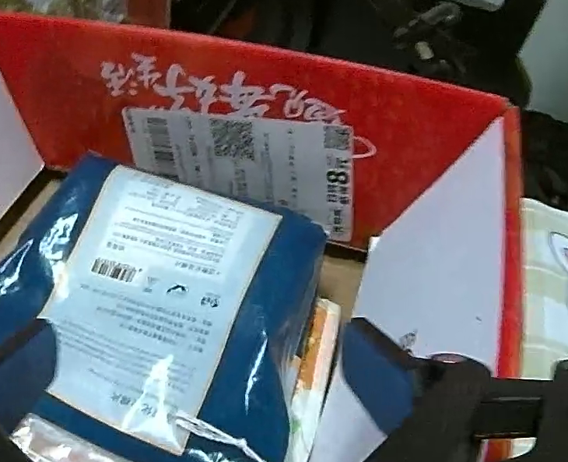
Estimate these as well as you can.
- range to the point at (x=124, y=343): 244 mm
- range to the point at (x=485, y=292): 192 mm
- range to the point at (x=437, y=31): 684 mm
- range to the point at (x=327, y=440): 230 mm
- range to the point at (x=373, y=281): 292 mm
